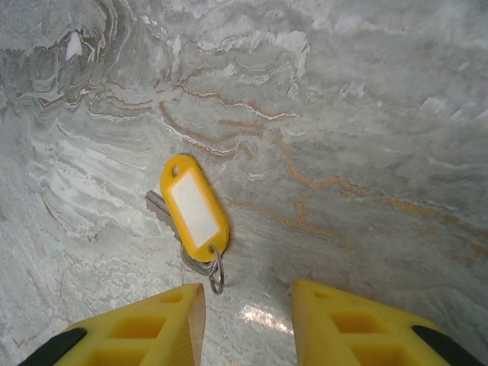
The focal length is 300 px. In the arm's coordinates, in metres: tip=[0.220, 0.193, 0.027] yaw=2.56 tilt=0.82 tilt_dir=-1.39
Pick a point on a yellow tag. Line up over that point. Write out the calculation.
Yellow tag: pixel (195, 210)
Where the gripper would land: (269, 288)
Offset right in the image ≈ -0.032 m
Offset up in the image ≈ 0.028 m
Image right, in the arm's axes = (cos(yaw), sin(yaw)) = (cos(2.56), sin(2.56)) = (-0.836, 0.549)
Image up, in the arm's axes = (-sin(yaw), cos(yaw)) = (-0.549, -0.836)
Move = offset right × image right + offset up × image up = -0.032 × (-0.836, 0.549) + 0.028 × (-0.549, -0.836) = (0.011, -0.041) m
New position = tip + move = (0.220, 0.193) + (0.011, -0.041) = (0.231, 0.152) m
Length of the move = √(0.011² + (-0.041)²) = 0.042 m
Lined up before moving (within 0.02 m)? 0.042 ≥ 0.02, so no
